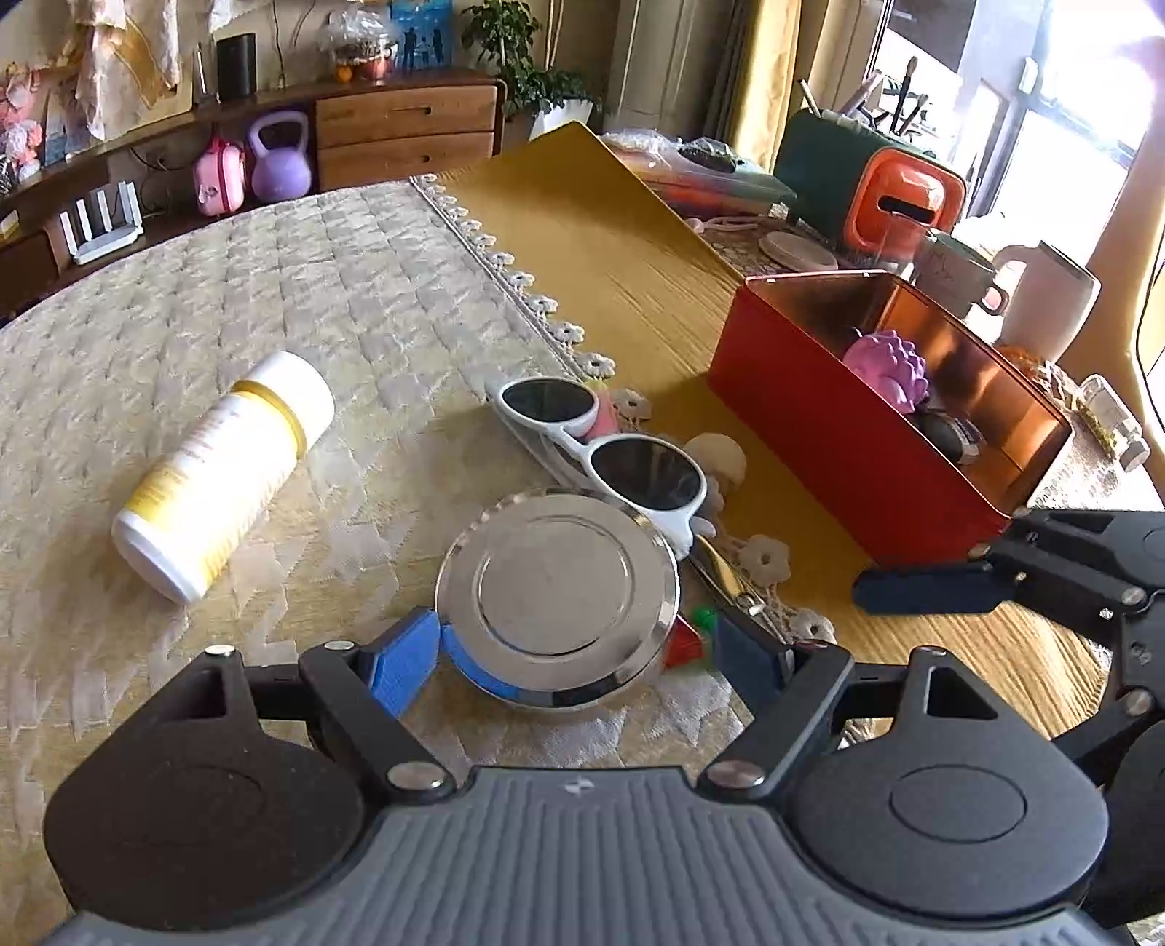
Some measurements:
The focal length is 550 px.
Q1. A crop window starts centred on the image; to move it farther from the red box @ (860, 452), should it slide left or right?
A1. left

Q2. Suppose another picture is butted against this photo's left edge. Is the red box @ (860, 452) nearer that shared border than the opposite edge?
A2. no

